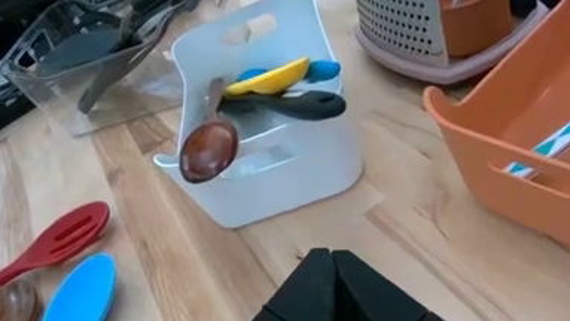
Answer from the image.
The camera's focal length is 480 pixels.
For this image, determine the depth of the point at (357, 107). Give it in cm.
Around 42.3 centimeters.
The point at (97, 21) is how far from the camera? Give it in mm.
About 629 millimeters from the camera.
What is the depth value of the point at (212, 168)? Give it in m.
Estimated at 0.292 meters.
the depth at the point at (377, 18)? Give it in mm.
About 409 millimeters.
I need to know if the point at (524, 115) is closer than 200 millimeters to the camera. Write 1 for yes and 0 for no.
0
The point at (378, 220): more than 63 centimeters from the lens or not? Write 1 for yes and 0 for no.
0
